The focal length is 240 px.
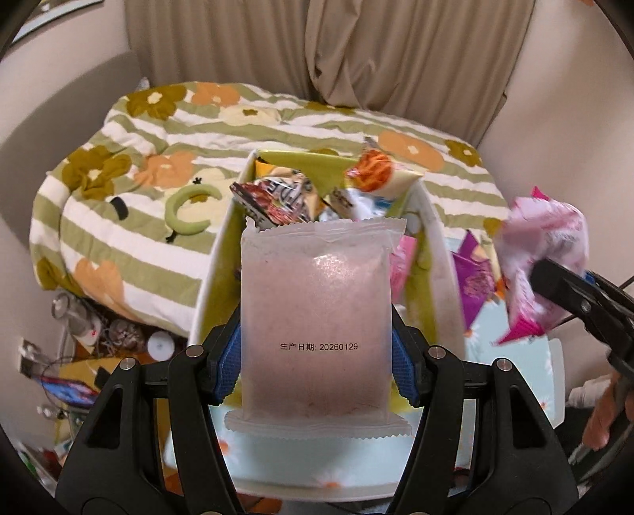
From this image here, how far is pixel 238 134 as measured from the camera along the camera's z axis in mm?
865

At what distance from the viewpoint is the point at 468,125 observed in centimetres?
118.0

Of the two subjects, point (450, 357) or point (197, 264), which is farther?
point (197, 264)

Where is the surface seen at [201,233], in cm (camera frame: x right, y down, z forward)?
(-31.9, -3.6, 62.3)

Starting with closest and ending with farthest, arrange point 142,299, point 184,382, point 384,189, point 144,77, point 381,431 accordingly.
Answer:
point 184,382
point 381,431
point 384,189
point 142,299
point 144,77

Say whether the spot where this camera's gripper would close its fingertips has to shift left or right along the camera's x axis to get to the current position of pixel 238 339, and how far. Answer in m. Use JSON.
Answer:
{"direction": "left", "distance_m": 0.032}

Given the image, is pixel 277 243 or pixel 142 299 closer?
pixel 277 243

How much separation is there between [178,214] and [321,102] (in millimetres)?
902

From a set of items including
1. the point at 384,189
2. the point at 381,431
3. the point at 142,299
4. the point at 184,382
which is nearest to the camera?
the point at 184,382

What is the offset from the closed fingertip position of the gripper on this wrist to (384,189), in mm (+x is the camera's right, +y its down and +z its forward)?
(82, -103, 151)

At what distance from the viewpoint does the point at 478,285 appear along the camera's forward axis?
1.038 feet

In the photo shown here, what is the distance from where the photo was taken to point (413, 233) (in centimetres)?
35.3

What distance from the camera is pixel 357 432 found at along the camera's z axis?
0.080 m

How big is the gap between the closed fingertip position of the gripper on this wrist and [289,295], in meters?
0.036

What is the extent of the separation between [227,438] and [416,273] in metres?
0.342

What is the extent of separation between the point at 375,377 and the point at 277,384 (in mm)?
40

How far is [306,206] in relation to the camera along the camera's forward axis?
281mm

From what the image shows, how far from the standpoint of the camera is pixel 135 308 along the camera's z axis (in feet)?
1.748

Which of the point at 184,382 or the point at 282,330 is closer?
the point at 184,382

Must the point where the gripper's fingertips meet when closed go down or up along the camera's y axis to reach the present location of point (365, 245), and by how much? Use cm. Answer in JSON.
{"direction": "up", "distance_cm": 3.5}

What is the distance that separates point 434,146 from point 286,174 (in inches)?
41.68

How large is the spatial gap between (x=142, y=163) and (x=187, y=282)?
0.536m

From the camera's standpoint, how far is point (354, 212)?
29.4cm

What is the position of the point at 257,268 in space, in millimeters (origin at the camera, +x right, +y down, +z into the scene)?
(-25, 10, 103)

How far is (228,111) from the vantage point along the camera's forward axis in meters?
0.927

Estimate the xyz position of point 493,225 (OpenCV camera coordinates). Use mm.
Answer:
(694, -82, 776)

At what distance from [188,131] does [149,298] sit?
0.700 metres
